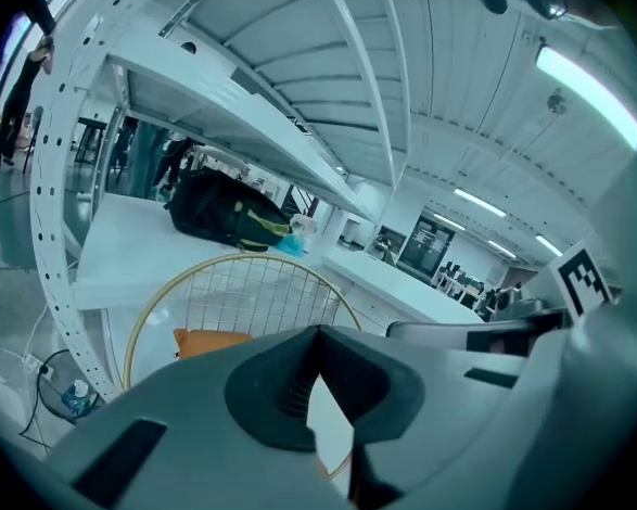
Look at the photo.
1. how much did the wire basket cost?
i can't tell what the basket cost from a photo.
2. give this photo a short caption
gripper's view of a workshop with white shelving
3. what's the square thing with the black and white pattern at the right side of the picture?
a printed fiducial marker tag
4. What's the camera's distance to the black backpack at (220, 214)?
43 cm.
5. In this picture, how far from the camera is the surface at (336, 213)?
192 cm.
